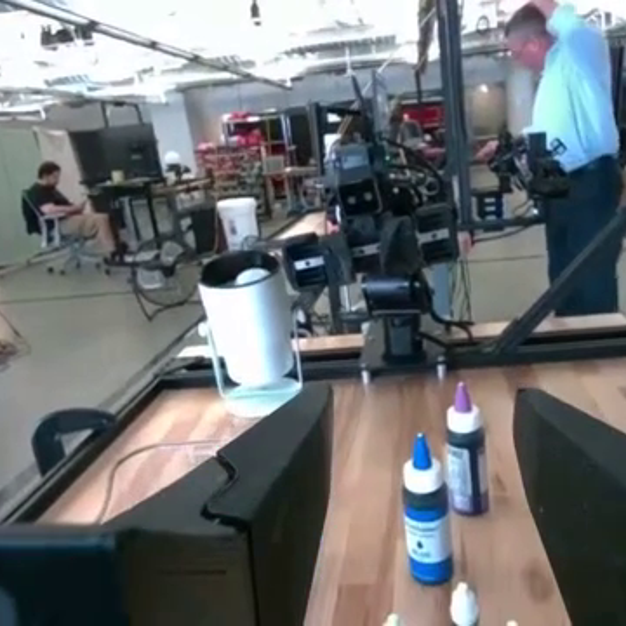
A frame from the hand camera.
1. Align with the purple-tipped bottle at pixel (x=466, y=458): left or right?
Right.
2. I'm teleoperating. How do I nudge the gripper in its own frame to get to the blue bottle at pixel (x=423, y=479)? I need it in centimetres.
Shift 1.9 centimetres right, 19.6 centimetres down and 25.1 centimetres forward.
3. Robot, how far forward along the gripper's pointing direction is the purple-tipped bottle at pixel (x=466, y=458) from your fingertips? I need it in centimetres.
32.1 centimetres or so.
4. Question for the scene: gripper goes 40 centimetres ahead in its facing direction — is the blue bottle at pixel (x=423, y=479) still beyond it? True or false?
false
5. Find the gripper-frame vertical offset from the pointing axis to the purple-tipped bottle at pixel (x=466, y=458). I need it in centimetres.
Move the gripper 22.4 centimetres down.
